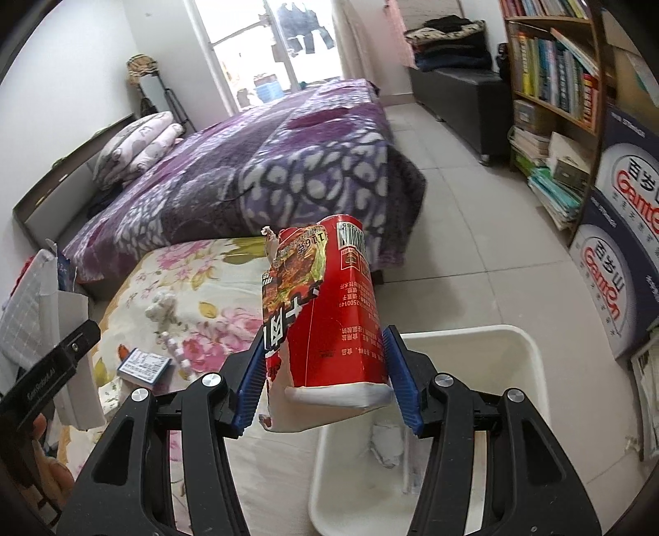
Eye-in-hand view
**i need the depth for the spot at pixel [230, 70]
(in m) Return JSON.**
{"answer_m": 1.854}

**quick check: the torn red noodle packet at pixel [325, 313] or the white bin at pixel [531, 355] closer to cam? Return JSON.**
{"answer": "torn red noodle packet"}

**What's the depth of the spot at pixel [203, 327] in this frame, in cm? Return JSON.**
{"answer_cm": 33.5}

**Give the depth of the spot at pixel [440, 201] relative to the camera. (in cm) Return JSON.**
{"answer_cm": 81.3}

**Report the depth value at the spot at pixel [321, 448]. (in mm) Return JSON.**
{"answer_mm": 192}

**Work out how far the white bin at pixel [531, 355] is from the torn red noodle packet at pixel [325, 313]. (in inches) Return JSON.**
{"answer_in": 9.7}

